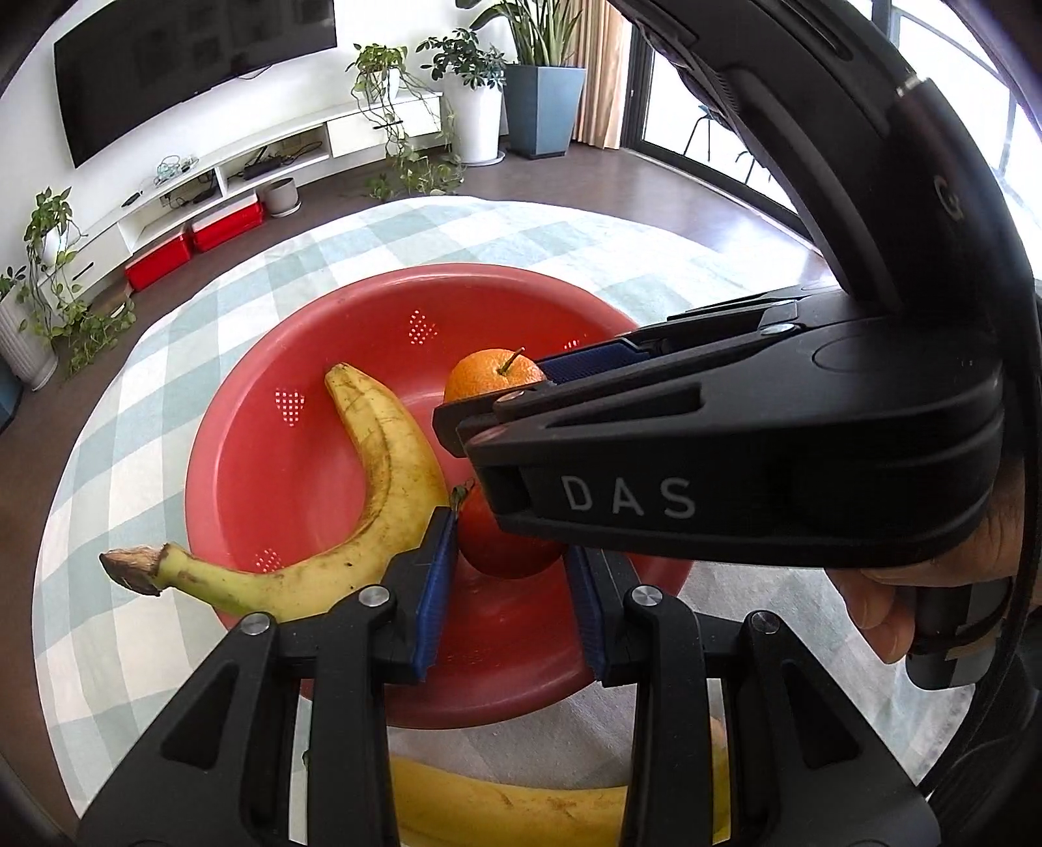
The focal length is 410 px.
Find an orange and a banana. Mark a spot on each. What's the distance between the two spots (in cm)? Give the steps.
Orange: pixel (486, 372), depth ≈ 13.5 cm
Banana: pixel (403, 474), depth ≈ 14.4 cm
Difference in the image plane ≈ 4.8 cm
Depth difference = 14.4 - 13.5 = 0.9 cm
Total distance = sqrt(difference in the image plane^2 + depth difference^2) = sqrt(4.8^2 + 0.9^2) = 4.9 cm
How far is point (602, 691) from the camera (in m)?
0.123
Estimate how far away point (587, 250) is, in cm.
30.4
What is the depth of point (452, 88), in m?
1.383
